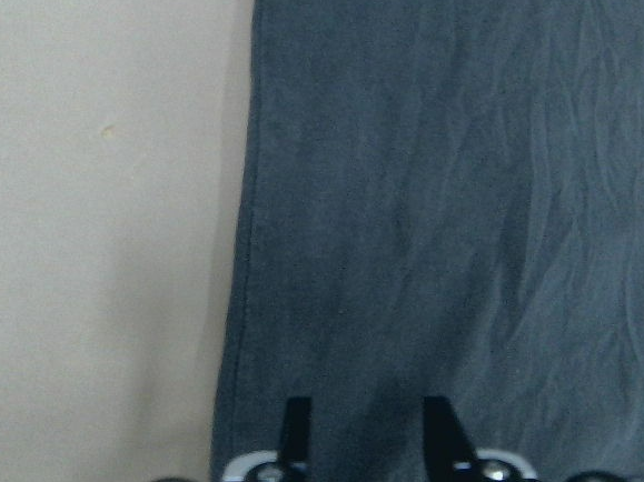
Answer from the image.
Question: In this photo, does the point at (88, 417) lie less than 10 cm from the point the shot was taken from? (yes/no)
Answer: no

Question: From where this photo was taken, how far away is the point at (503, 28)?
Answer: It's 22.4 cm away.

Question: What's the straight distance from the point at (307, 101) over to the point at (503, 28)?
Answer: I get 10.1 cm.

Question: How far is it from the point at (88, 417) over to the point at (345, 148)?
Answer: 12.4 cm

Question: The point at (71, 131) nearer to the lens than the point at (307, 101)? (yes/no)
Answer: yes

